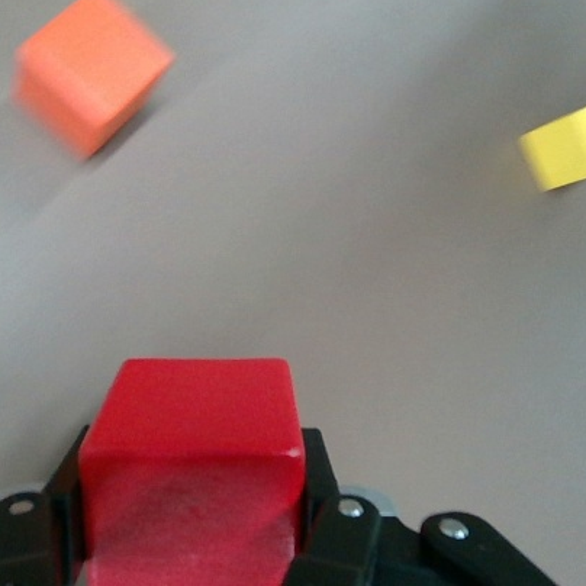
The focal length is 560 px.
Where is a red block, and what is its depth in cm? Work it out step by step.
Location: (193, 451)
Edge pixels: (80, 472), (303, 472)
Size in pixels = 303 − 80 = 223 px
Real size ≈ 4.9 cm
Depth = focal length × real size ÷ size in pixels = 560 × 4.9 ÷ 223 = 12.3 cm
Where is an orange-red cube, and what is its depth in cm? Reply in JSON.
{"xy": [90, 67], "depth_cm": 25.6}
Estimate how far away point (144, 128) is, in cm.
31.5
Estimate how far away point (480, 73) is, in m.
0.443
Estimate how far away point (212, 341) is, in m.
0.306
